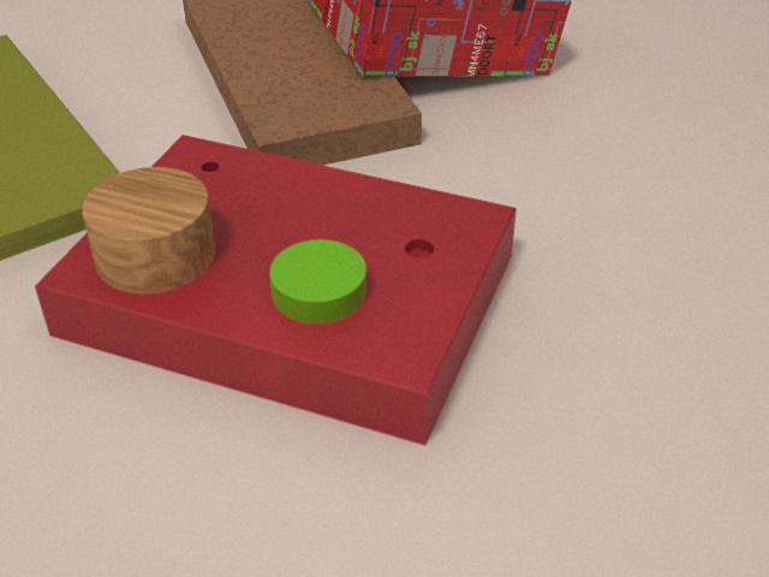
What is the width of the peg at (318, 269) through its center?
Roughly 24 millimetres

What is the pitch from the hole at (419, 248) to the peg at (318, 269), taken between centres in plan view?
Roughly 31 millimetres

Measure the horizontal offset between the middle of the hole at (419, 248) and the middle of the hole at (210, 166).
Roughly 72 millimetres

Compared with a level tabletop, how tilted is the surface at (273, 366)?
Roughly 90°

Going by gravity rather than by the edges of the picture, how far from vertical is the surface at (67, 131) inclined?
Roughly 90°

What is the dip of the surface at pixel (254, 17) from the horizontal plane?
Roughly 0°

